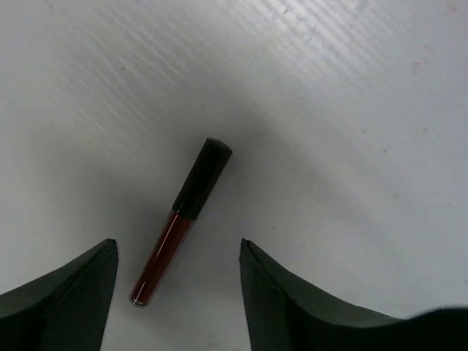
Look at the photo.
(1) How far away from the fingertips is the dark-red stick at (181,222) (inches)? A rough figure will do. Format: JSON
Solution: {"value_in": 1}
